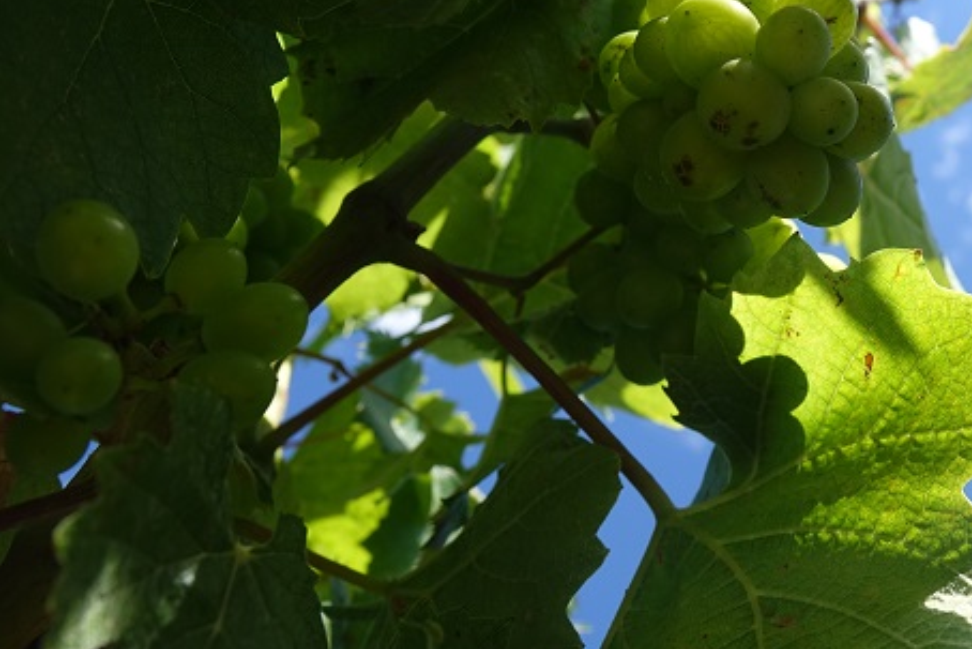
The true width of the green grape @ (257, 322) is 12 mm.
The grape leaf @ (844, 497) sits 407 mm from the camera.
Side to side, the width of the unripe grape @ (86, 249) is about 15 mm.
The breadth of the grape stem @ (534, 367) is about 4 mm.
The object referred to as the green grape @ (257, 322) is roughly 17 mm long.
